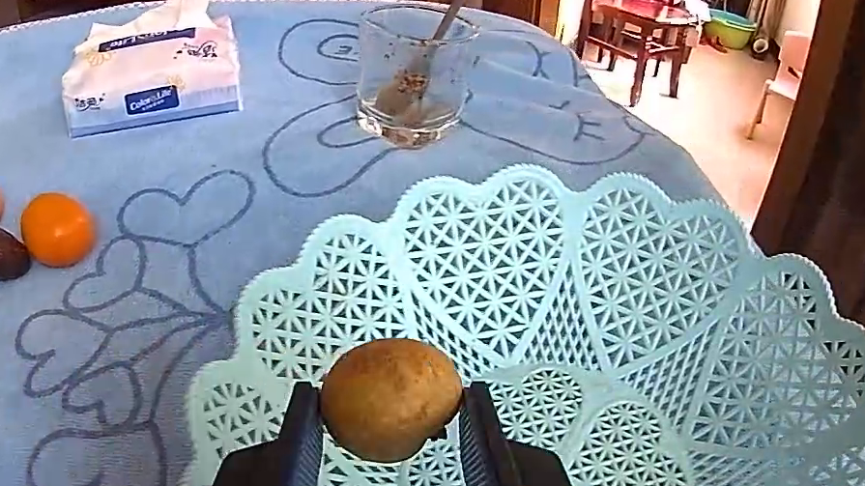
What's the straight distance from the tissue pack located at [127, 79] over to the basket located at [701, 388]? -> 375 mm
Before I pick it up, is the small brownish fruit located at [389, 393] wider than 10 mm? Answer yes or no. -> yes
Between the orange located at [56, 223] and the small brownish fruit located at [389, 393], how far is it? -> 222 mm
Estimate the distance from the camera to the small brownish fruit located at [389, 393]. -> 115 mm
